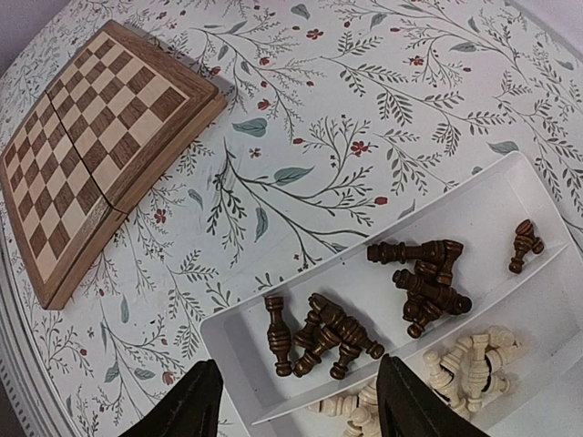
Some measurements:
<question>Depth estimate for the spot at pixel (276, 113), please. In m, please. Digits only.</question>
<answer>0.266</answer>
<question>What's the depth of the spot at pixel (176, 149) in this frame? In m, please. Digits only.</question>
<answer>0.265</answer>
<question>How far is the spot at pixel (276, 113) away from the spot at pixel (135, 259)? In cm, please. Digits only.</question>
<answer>18.4</answer>
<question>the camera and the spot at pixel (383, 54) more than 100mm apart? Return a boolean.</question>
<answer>true</answer>
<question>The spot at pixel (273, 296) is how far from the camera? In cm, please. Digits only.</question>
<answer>21.9</answer>
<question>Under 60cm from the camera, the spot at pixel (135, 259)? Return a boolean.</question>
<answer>true</answer>
